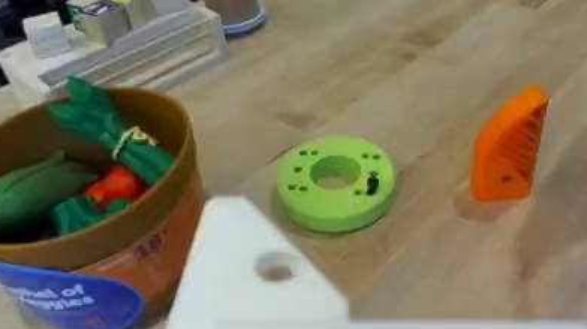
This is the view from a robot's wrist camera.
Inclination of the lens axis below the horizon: 41°
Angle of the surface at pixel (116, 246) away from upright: 5°
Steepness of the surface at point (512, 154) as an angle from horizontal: 89°
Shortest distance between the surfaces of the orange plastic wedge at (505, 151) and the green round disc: 5.4cm
